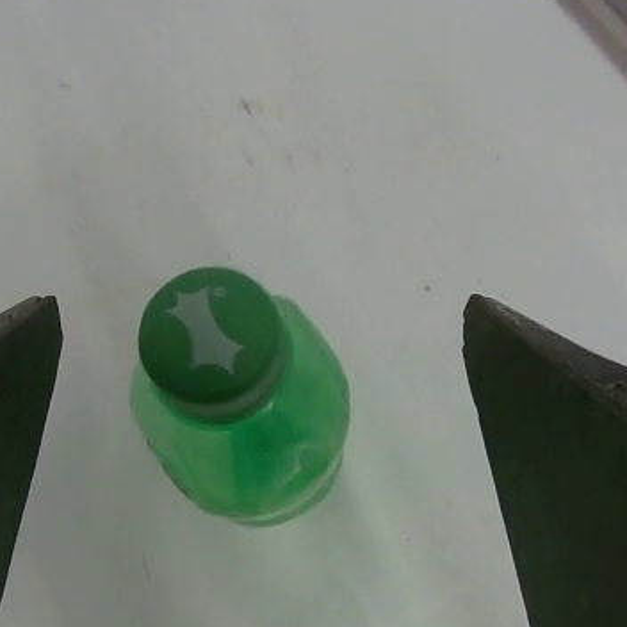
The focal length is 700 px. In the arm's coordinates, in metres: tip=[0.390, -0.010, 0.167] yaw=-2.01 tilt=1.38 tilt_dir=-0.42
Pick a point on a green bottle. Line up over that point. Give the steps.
Green bottle: at (239, 392)
Where the gripper would land: (258, 314)
Error right in the image ≈ -0.004 m
Error up in the image ≈ -0.017 m
Image right, in the arm's axes = (cos(yaw), sin(yaw)) = (cos(-2.01), sin(-2.01)) = (-0.425, -0.905)
Image up, in the arm's axes = (-sin(yaw), cos(yaw)) = (0.905, -0.425)
Move = error right × image right + error up × image up = -0.004 × (-0.425, -0.905) + (-0.017) × (0.905, -0.425) = (-0.014, 0.011) m
Goal = tip + move = (0.390, -0.010) + (-0.014, 0.011) = (0.376, 0.001) m
Length of the move = √((-0.014)² + 0.011²) = 0.018 m
Lined up before the move (within 0.02 m)? 0.018 < 0.02, so yes
